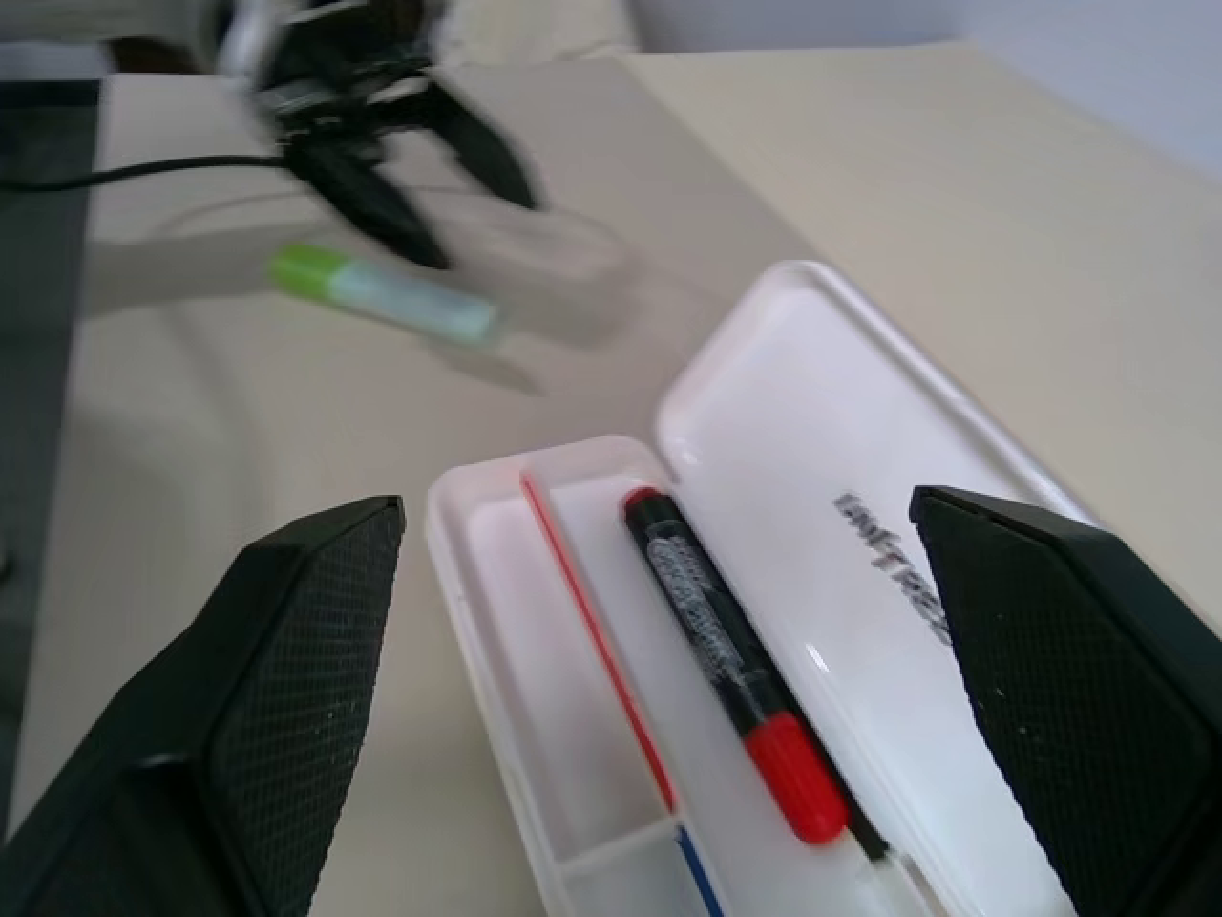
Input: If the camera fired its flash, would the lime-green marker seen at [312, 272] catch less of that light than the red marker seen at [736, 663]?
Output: yes
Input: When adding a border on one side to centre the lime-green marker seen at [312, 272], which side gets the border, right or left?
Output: left
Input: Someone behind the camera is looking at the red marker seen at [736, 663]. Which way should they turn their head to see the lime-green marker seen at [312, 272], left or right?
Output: left
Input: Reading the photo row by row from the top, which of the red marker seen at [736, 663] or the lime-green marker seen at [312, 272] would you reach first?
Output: the lime-green marker
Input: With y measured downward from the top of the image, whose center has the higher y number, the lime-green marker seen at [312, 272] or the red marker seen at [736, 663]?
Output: the red marker
